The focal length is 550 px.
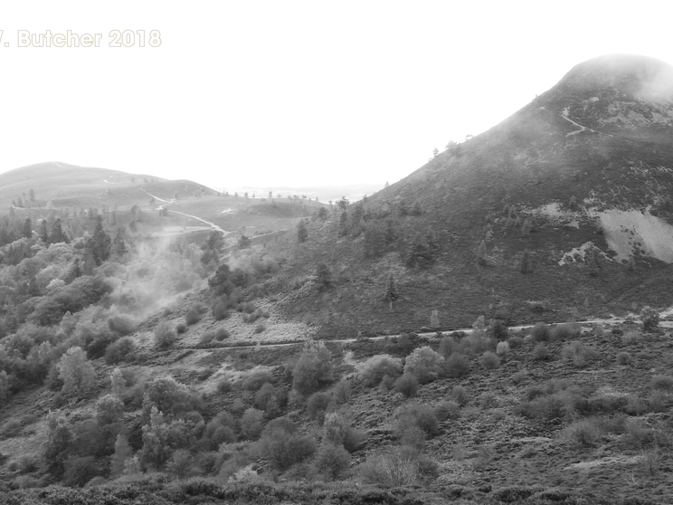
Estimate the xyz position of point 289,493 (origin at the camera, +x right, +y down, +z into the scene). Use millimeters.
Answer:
(-2411, 12603, 28773)

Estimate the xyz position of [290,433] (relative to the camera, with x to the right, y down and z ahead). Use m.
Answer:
(-3.81, 15.30, 46.42)

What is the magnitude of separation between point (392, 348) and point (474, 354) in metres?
9.99

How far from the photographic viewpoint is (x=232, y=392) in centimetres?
6121

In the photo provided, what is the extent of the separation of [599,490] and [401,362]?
31045mm

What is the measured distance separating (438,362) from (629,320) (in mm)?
23949

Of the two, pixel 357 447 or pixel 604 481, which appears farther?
pixel 357 447

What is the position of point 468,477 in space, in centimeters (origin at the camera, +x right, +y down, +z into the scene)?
(743, 1267, 3097)

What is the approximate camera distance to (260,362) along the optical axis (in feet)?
221

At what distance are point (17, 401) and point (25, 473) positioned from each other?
24.6 m

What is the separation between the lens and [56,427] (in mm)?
55965

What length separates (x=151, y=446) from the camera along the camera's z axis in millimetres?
49586

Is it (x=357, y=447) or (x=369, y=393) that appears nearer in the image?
(x=357, y=447)

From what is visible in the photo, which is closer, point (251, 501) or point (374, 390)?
point (251, 501)

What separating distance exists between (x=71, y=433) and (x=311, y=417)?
81.2 ft

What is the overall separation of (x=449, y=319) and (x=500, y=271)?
1400 cm

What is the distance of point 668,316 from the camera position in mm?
61068

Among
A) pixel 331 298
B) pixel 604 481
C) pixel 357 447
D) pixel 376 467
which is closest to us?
pixel 604 481

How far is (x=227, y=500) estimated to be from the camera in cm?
2882

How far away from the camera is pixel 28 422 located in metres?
65.1

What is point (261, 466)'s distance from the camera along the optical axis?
133 feet

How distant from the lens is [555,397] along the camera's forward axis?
1534 inches

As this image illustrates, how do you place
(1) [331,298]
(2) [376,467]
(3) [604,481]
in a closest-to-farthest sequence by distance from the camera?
(3) [604,481]
(2) [376,467]
(1) [331,298]
